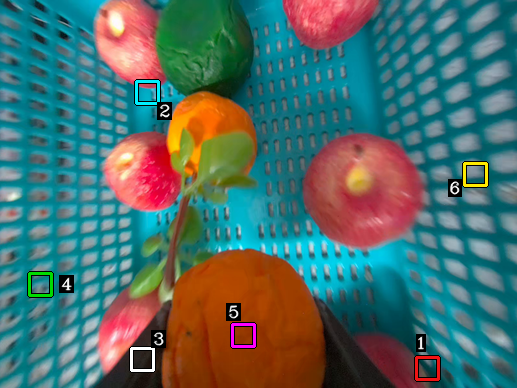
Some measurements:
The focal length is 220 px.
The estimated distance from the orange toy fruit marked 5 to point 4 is 0.136 meters.
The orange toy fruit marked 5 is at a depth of 0.066 meters.
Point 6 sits 0.097 meters from the camera.
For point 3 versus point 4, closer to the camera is point 3.
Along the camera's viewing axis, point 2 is 0.190 meters out.
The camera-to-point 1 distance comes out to 0.132 meters.
